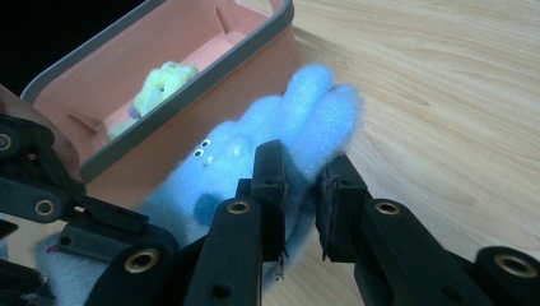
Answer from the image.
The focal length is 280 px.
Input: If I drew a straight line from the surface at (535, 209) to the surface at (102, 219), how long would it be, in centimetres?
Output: Approx. 25.1 centimetres
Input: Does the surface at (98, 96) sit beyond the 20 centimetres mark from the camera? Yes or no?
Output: Yes
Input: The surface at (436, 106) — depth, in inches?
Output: Approx. 9.7 inches
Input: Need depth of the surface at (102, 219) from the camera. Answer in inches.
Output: Approx. 3.8 inches
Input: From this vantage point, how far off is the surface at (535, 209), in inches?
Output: Approx. 7.2 inches
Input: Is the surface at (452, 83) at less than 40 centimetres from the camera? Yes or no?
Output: Yes
